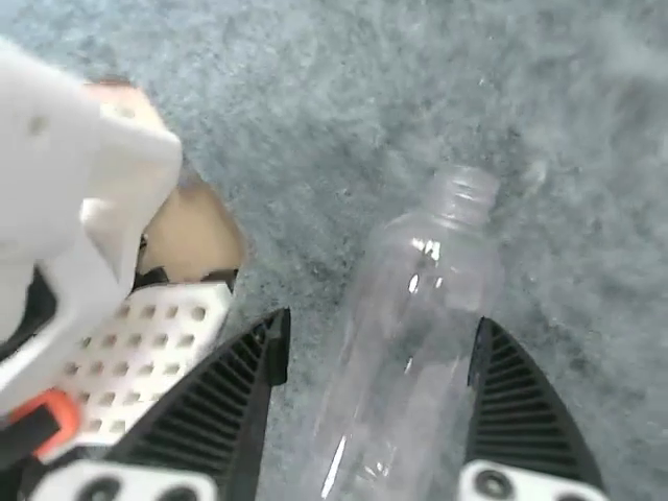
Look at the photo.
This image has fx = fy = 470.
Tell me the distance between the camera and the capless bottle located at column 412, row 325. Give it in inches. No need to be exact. ~6 in
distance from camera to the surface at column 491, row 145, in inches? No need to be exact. ~6 in
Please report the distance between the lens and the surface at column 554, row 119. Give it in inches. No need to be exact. ~6 in
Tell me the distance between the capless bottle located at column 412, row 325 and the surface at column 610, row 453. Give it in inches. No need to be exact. ~3 in
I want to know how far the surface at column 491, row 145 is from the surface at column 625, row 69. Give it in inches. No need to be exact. ~2 in
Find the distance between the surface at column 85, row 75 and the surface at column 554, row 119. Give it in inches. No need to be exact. ~6 in
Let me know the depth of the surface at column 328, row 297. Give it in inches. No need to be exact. ~7 in
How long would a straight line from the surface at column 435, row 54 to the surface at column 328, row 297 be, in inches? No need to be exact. ~4 in
